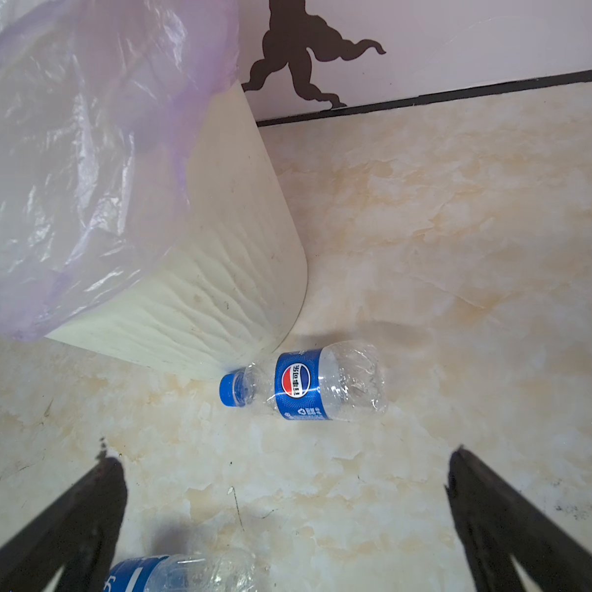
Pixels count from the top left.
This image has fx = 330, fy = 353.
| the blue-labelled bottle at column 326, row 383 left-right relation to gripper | right |
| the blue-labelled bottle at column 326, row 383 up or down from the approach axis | down |
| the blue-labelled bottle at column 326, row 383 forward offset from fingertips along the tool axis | 0.141 metres |
